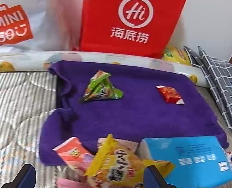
the red snack at pixel column 169, row 94 camera range	36.6 cm
the red paper bag at pixel column 130, row 7-the green snack at pixel column 100, row 88 closer to camera	The green snack
more remote of the purple towel at pixel column 130, row 114 and the blue tissue pack at pixel column 185, row 160	The purple towel
depth order the yellow packet at pixel column 122, row 169 vs the white Miniso bag at pixel column 3, row 4 - farther	The white Miniso bag
sensor-to-orange-red packet at pixel column 72, row 152 distance	17.6 cm
the spot at column 225, row 73 z distance from camera	54.6 cm
range to the spot at column 116, row 37	40.9 cm
distance camera to the spot at column 90, row 21	37.1 cm
